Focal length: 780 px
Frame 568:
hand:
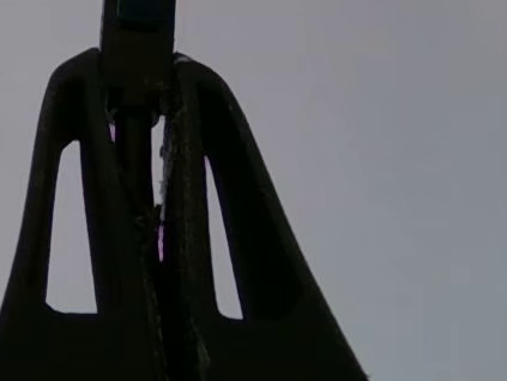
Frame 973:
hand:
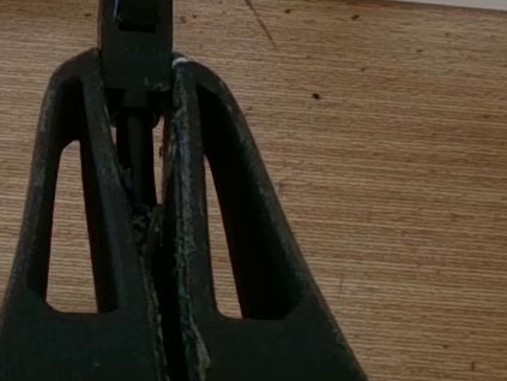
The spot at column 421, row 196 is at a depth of 15.4 cm.
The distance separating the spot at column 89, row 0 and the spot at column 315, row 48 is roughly 4.6 cm.
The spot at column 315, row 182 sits 15.0 cm from the camera.
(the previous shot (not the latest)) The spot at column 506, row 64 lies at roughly 56.7 cm from the camera.
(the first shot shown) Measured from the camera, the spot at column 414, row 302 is 46.4 cm away.
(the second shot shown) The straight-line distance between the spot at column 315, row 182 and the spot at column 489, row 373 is 4.3 cm.
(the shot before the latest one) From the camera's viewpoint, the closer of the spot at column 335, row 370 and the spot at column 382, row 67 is the spot at column 335, row 370.
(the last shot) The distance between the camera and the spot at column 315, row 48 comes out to 15.6 cm.
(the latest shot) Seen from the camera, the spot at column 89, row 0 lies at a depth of 14.8 cm.
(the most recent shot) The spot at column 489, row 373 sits 14.8 cm from the camera.
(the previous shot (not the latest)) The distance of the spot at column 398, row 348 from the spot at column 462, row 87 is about 18.6 cm.
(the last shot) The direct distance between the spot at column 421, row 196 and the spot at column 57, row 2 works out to 7.8 cm.
